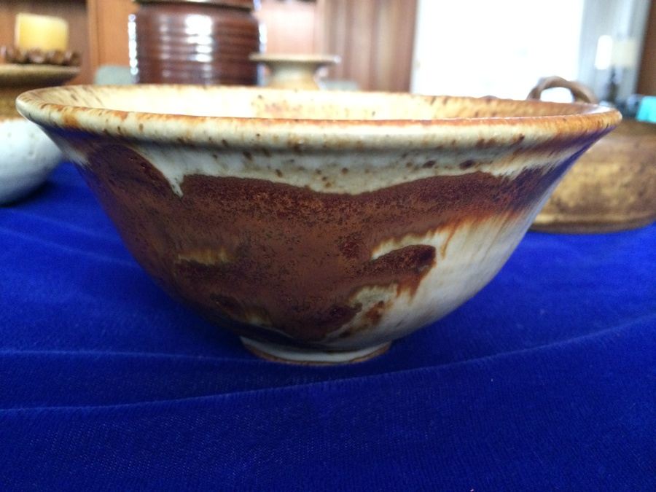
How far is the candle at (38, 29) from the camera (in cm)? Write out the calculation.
Edges: (14, 32), (69, 32)
True size: about 6.8 cm
Size in pixels = 69 - 14 = 55 px
Focal length: about 570 px
Distance = focal length * true size / size in pixels = 570 * 6.8 / 55 = 70.5 cm
